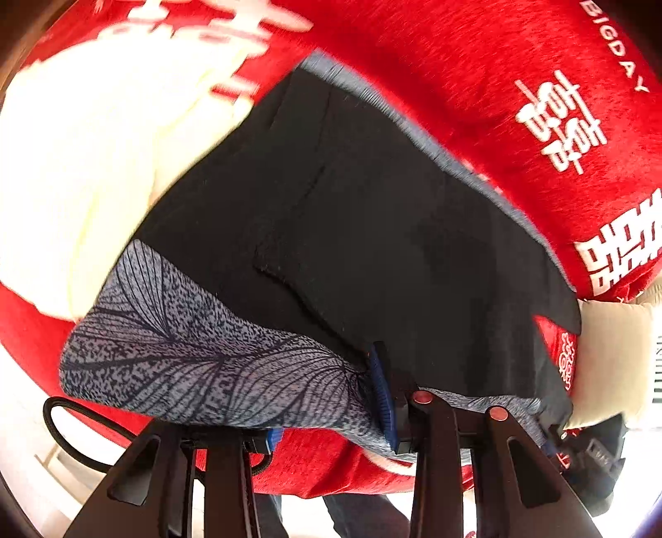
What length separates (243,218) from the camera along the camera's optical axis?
0.16 metres

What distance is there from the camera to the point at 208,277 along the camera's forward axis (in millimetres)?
145

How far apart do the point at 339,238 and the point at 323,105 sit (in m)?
0.15

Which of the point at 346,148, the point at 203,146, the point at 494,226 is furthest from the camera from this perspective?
the point at 494,226

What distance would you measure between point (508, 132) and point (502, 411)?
40.6 centimetres

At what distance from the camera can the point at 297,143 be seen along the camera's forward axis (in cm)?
19.0

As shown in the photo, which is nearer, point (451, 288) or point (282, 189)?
point (282, 189)

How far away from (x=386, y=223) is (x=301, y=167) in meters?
0.09

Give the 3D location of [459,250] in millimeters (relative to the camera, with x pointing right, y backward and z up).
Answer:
(141, -256, 33)

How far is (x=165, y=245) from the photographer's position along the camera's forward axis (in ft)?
0.44

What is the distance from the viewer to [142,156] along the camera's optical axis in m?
0.13

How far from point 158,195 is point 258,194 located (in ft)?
0.24

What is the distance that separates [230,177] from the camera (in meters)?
0.16

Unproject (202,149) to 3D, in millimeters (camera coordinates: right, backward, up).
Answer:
(-98, -157, 100)

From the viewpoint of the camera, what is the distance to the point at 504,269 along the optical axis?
289 millimetres

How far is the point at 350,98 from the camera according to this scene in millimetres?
229
